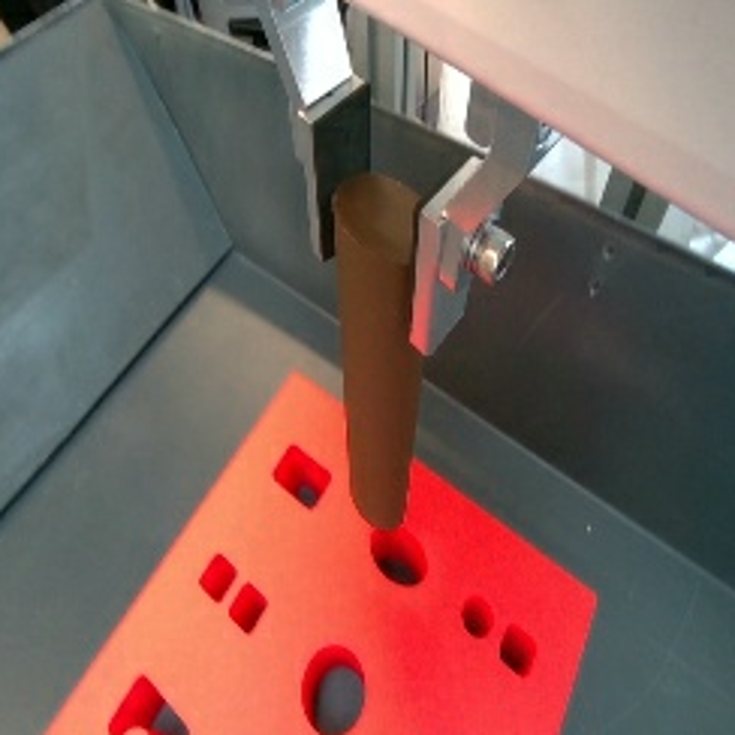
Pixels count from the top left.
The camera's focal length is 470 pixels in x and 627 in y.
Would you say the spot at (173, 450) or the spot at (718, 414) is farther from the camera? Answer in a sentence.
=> Ranking the spot at (173, 450) and the spot at (718, 414) by depth, the farther comes out as the spot at (173, 450).
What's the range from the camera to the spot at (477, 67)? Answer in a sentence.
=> The z-distance from the camera to the spot at (477, 67) is 7.5 cm.
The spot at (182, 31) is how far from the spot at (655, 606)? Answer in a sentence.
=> Taking depth into account, the spot at (655, 606) and the spot at (182, 31) are 48.9 cm apart.
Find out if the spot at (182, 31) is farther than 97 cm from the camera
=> No.
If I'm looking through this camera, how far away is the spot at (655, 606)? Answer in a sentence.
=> The spot at (655, 606) is at a depth of 31.8 cm.
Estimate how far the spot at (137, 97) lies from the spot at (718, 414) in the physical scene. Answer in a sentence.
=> Taking depth into account, the spot at (718, 414) and the spot at (137, 97) are 50.4 cm apart.
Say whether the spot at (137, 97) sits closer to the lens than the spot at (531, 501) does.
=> No.
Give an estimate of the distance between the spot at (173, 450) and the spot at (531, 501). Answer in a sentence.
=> From the spot at (173, 450) to the spot at (531, 501) it is 28.3 cm.
